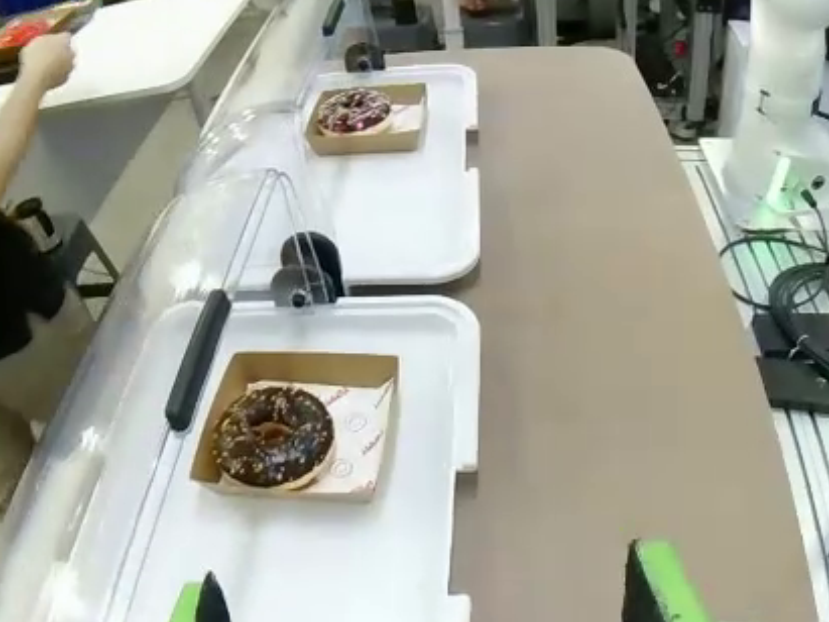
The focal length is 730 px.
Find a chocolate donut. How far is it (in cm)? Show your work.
Position in the image: (273, 443)
Endpoints: (217, 433), (334, 441)
Apparent size = √((334 - 217)² + (441 - 433)²) = 117 px
Physical size ≈ 8.9 cm
Depth = focal length × physical size / apparent size = 730 × 8.9 / 117 = 55.5 cm
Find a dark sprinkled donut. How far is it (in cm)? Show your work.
Position in the image: (358, 110)
Endpoints: (319, 112), (390, 112)
Apparent size = 390 - 319 = 71 px
Physical size ≈ 8.8 cm
Depth = focal length × physical size / apparent size = 730 × 8.8 / 71 = 90.5 cm
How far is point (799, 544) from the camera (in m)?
0.454
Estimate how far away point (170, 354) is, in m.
0.395
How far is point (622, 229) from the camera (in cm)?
70.7
